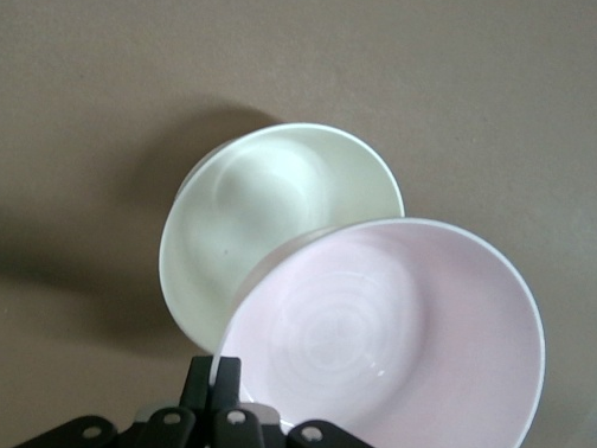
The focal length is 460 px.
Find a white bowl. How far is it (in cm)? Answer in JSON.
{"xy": [286, 181], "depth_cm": 23.8}
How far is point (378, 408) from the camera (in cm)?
19.6
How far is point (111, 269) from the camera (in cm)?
23.2
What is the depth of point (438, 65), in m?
0.250
